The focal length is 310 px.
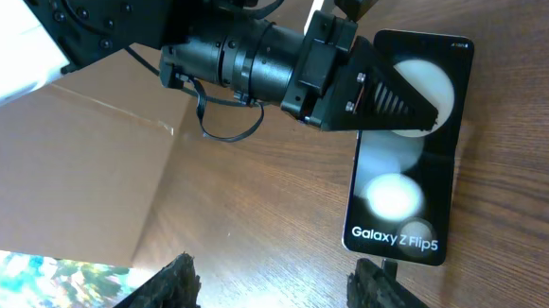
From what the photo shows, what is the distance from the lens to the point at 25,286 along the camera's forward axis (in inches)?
85.46

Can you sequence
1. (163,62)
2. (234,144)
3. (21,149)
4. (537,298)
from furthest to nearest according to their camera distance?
(21,149) > (234,144) > (163,62) > (537,298)

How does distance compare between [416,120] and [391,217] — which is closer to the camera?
[416,120]

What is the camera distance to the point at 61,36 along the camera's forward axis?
7.03 inches

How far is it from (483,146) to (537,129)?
32 millimetres

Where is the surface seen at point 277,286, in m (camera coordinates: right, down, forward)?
(0.004, 0.149, 0.342)

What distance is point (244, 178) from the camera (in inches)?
19.04

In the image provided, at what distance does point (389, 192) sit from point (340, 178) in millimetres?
107

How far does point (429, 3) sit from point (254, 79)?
21.1cm

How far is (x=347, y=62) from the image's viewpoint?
18.7 cm

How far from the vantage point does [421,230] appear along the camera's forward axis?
0.678 ft

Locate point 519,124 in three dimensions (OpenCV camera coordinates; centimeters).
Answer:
(16.5, -2.0, 20.5)

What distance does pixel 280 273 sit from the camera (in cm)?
34.6

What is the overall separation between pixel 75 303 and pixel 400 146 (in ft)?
9.554

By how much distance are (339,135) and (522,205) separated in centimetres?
18.2

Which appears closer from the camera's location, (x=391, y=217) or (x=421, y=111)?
(x=421, y=111)

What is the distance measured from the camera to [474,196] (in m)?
0.212

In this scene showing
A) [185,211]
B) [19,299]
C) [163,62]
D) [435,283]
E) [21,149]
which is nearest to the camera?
[435,283]

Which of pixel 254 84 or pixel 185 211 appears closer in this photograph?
pixel 254 84

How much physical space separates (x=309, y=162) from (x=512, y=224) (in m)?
0.211

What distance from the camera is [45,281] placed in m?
2.225

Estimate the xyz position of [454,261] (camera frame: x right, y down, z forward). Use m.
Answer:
(0.124, 0.074, 0.208)

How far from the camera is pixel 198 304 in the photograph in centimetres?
47.2
